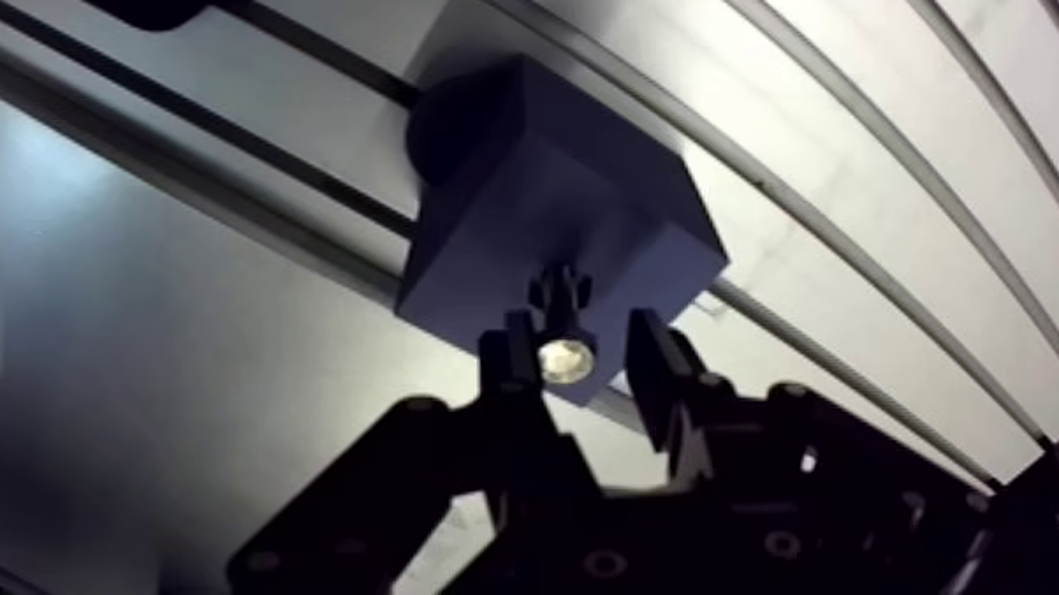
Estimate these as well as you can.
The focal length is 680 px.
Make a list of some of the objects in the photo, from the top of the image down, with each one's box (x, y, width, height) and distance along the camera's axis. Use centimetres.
dark blue box: [398, 58, 330, 345]; 17.8 cm
black plastic part: [530, 264, 70, 93]; 18.6 cm

